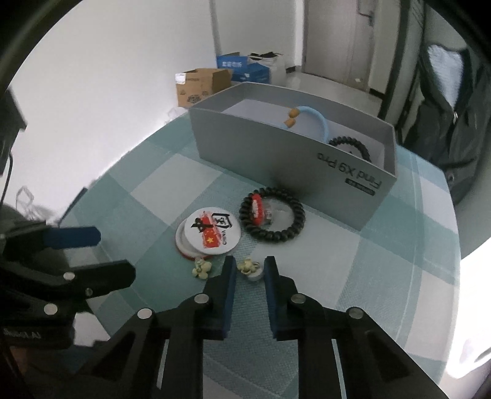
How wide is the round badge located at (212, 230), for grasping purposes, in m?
about 0.042 metres
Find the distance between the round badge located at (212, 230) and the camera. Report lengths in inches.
about 5.3 inches
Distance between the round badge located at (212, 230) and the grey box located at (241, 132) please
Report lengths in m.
about 0.078 metres
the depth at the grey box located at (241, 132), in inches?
about 5.5 inches
